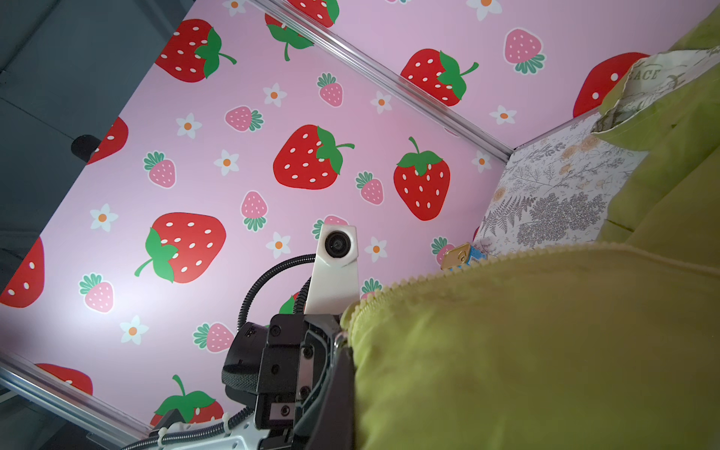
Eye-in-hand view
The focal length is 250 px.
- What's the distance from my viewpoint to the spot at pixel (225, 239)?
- 0.649 metres.
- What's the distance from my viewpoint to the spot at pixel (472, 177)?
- 0.746 metres.
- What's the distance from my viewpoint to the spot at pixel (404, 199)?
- 0.715 metres.
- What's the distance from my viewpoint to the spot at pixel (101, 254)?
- 0.614 metres.
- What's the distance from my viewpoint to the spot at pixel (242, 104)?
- 0.685 metres.
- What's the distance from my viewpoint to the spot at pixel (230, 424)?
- 0.268 metres.
